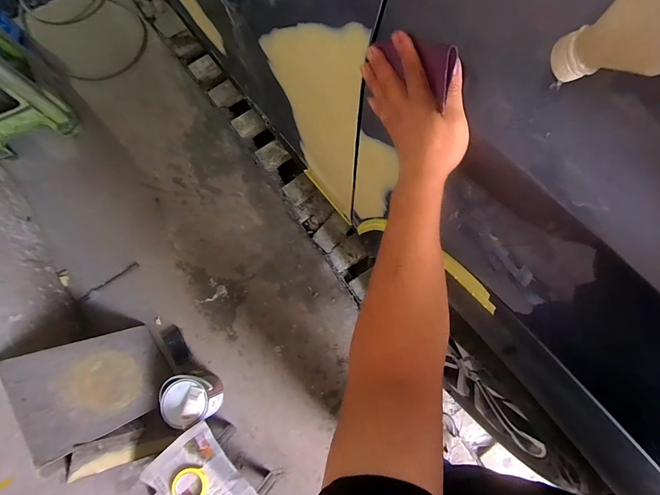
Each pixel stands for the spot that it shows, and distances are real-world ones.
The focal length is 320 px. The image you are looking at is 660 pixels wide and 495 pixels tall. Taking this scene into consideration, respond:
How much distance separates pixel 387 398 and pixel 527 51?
321 millimetres

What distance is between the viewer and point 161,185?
153.7 centimetres

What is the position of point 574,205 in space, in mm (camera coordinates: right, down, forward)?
(223, -38, 290)

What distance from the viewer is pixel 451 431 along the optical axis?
119.8 centimetres

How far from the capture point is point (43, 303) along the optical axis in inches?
48.84

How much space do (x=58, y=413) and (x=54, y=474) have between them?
0.16 metres

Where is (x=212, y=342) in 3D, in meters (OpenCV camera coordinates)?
(-0.473, 0.390, 1.326)

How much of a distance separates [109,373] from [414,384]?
48.74 inches

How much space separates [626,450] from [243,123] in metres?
1.74

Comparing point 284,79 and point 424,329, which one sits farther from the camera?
point 284,79

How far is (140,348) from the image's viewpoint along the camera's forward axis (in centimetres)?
127.0

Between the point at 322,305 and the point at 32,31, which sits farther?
the point at 32,31

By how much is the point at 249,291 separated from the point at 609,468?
1201 millimetres

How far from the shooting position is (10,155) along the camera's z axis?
1551 mm

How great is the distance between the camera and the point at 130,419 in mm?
1137

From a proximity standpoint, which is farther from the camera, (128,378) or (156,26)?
(156,26)

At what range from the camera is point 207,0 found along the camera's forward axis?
32.70 inches

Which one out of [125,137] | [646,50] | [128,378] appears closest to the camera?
[646,50]

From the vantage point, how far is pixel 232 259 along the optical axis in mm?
1462

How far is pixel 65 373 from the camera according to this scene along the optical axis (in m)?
1.04

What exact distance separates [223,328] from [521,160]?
1280mm

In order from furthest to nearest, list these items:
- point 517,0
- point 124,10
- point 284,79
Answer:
1. point 124,10
2. point 284,79
3. point 517,0

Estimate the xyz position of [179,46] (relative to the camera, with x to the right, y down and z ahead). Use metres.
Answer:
(-0.814, -1.089, 1.834)
